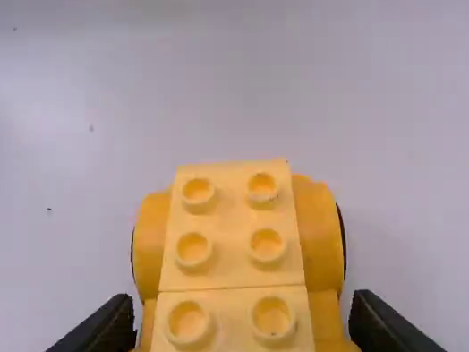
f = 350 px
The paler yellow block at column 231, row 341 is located 26 millimeters from the end effector's fingertips.
